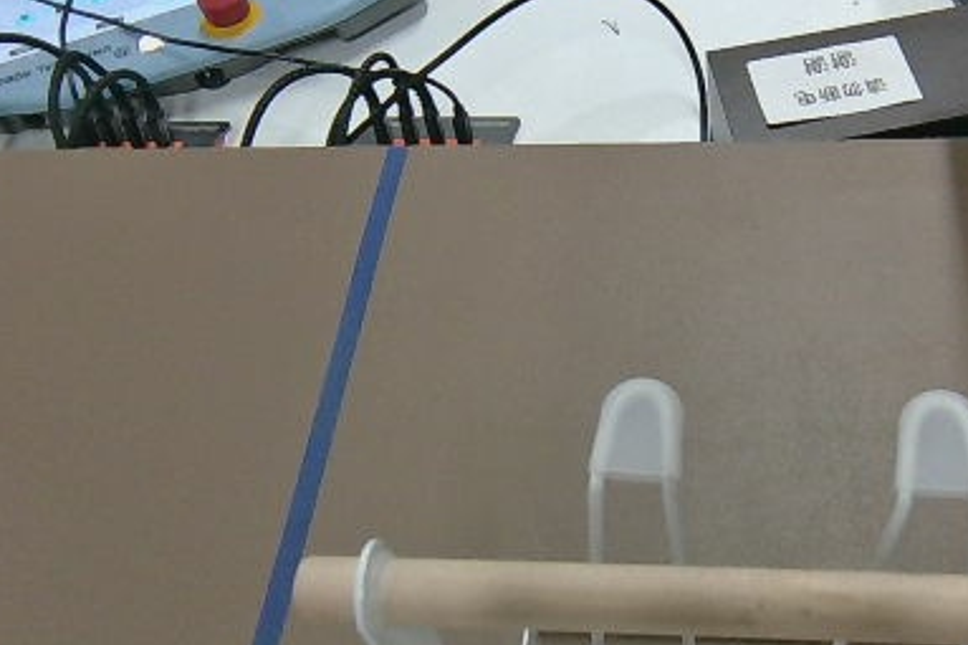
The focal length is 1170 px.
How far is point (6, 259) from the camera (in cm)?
52.3
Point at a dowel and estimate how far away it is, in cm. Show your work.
Pixel: (562, 598)
Edges: (919, 642), (921, 574)
Size in pixels = √((921 − 919)² + (642 − 574)²) = 68 px
Physical size ≈ 1.3 cm
Distance from the camera = focal length × physical size / size in pixels = 1170 × 1.3 / 68 = 22.4 cm
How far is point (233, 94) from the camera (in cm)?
71.6
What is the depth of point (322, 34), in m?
0.719
